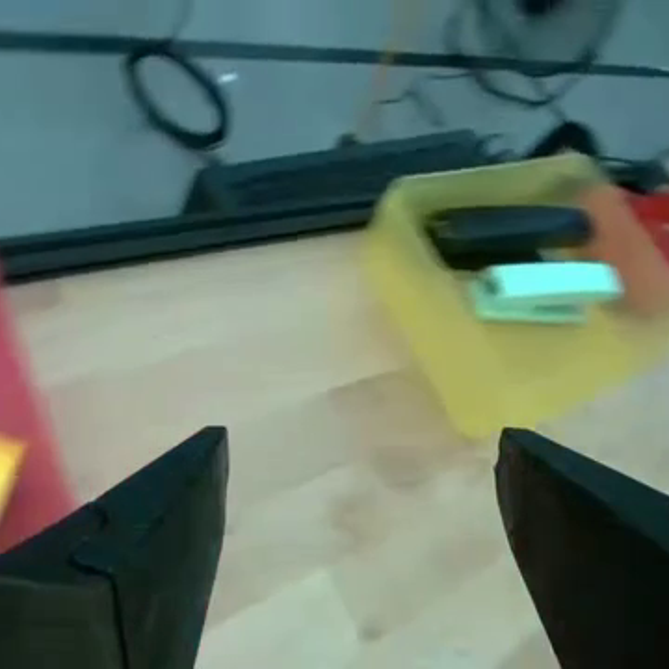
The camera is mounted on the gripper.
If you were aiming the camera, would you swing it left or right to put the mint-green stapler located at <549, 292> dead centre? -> right
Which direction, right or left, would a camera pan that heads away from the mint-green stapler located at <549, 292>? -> left
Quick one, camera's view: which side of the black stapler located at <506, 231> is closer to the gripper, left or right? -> left
